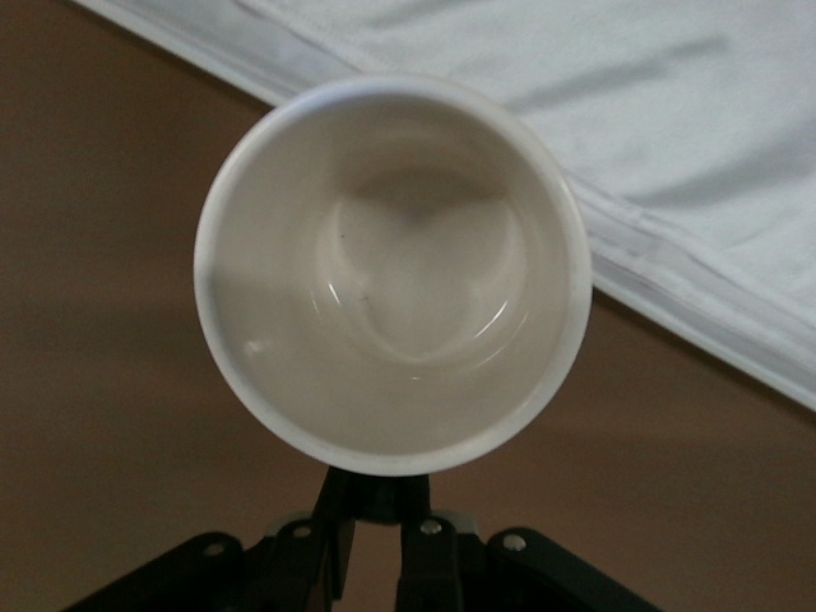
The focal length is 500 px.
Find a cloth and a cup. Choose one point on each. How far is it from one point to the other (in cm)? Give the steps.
Cloth: pixel (672, 109), depth: about 25.9 cm
Cup: pixel (395, 279), depth: about 20.2 cm
Difference across the image: about 17.2 cm
Depth difference = 25.9 - 20.2 = 5.7 cm
Straight-line distance = sqrt(difference across the image^2 + depth difference^2) = sqrt(17.2^2 + 5.7^2) = 18.1 cm
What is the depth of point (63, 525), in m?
0.327
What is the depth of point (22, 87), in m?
0.274
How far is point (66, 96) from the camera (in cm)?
27.2
